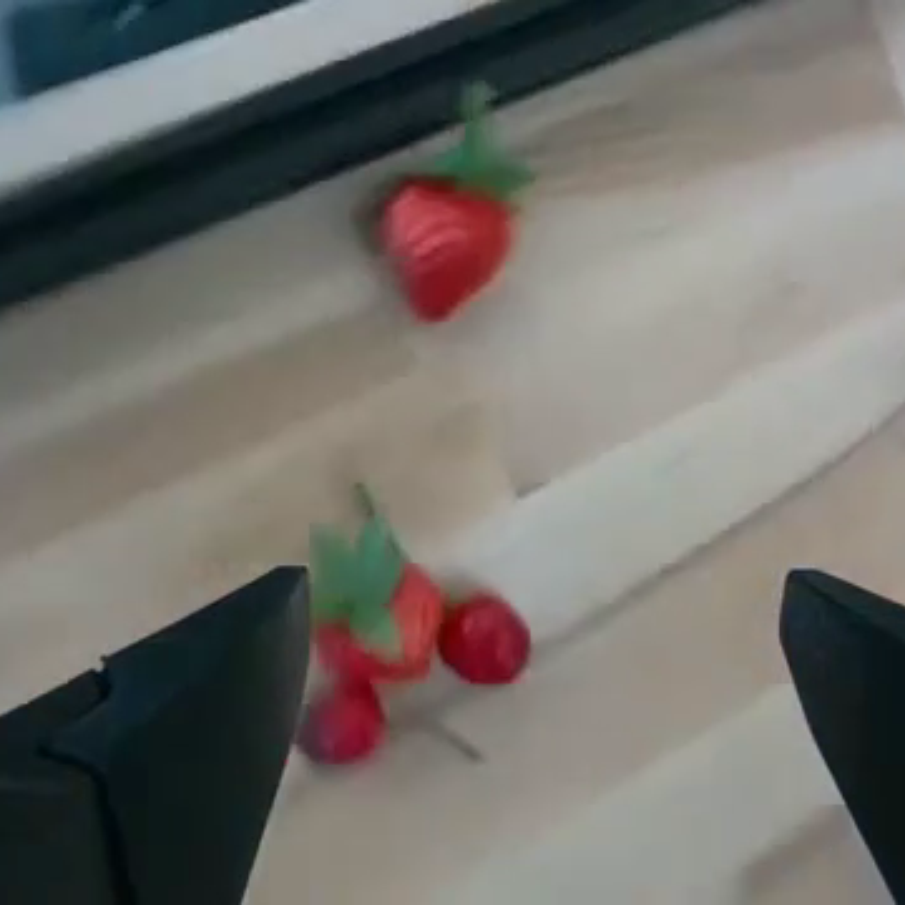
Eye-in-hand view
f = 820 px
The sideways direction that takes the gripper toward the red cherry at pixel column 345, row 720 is left.
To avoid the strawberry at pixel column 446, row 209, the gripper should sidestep right.
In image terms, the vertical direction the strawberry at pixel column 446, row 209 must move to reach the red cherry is down.
